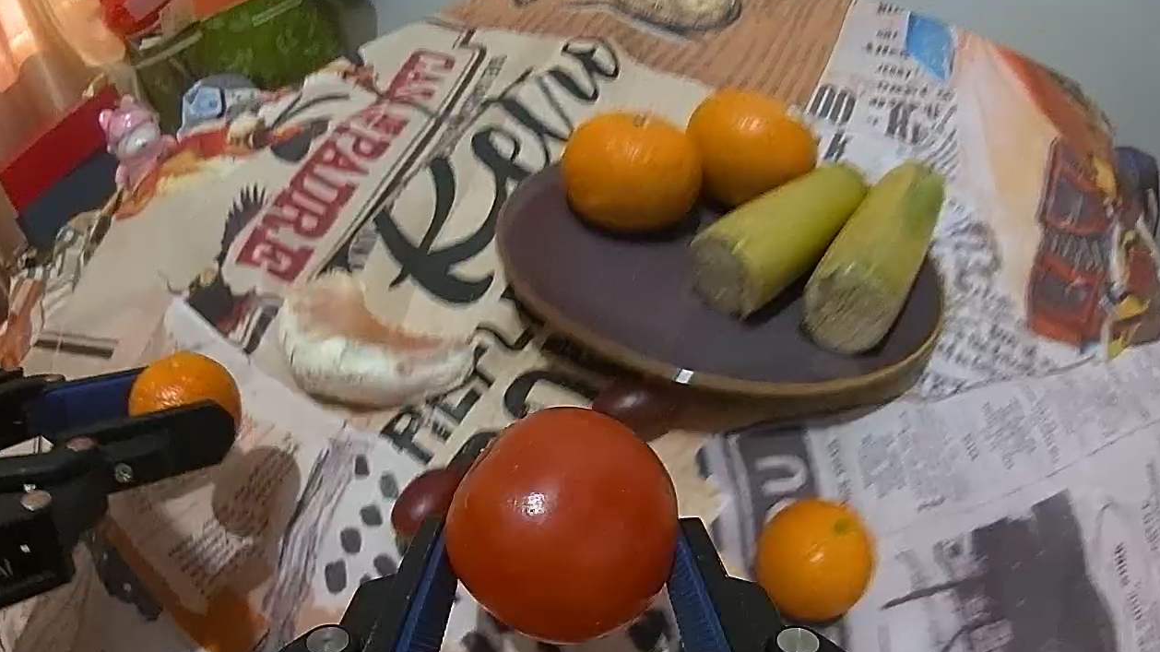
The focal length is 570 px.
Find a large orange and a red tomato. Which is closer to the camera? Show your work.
Large orange: pixel (632, 173), depth: about 22.0 cm
Red tomato: pixel (561, 527), depth: about 9.9 cm
Comparison: 9.9 < 22.0
Closer to the camera: red tomato
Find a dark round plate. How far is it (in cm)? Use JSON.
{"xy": [617, 293], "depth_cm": 21.6}
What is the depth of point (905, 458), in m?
0.166
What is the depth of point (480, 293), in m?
0.230
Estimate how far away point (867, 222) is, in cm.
18.3
